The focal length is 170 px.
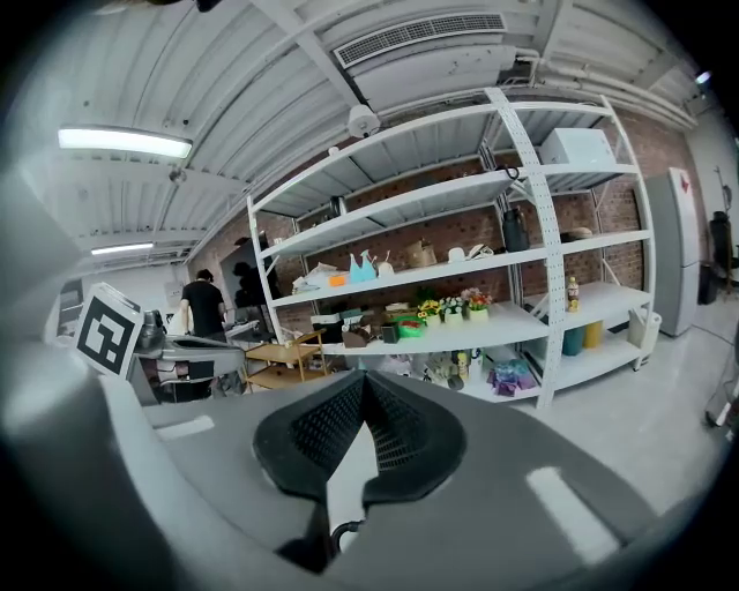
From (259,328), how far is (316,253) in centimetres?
122.6

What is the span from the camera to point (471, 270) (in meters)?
0.772

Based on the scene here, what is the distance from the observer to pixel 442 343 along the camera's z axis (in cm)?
90.9

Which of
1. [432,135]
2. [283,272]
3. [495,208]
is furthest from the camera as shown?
[283,272]

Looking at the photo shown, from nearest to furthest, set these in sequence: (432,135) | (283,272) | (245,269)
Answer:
1. (432,135)
2. (245,269)
3. (283,272)

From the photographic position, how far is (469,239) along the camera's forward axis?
4.216ft

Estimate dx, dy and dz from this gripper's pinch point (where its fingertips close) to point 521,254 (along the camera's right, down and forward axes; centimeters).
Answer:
(71.9, -23.9, 55.9)

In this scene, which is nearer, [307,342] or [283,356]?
[283,356]

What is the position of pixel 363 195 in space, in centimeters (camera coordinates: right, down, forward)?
(-7.2, -92.5, 151.7)

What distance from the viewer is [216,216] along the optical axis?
235.4cm

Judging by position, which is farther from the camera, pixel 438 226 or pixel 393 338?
pixel 438 226

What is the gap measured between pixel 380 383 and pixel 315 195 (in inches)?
64.46

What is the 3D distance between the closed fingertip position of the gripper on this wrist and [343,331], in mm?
1033

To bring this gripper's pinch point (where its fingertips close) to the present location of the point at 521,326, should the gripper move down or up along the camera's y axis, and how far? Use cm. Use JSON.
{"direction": "down", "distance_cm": 13.0}

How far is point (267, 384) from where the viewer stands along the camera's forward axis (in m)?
1.057

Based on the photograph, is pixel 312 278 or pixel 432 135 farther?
pixel 312 278

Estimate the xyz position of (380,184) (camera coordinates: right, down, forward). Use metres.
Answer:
(0.085, -0.963, 1.383)

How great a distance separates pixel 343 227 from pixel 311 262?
920 mm

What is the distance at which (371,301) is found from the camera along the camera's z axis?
5.617 feet

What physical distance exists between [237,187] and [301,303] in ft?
6.287

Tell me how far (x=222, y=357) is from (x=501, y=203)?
1683 millimetres

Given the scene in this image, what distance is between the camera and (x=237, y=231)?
7.667 feet

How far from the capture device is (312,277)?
57.73 inches

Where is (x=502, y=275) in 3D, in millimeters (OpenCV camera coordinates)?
(1090, -153, 1239)

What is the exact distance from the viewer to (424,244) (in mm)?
1096

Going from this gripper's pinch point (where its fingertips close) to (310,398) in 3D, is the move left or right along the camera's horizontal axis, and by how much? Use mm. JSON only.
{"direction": "left", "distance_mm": 22}

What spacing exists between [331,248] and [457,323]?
135.2 centimetres
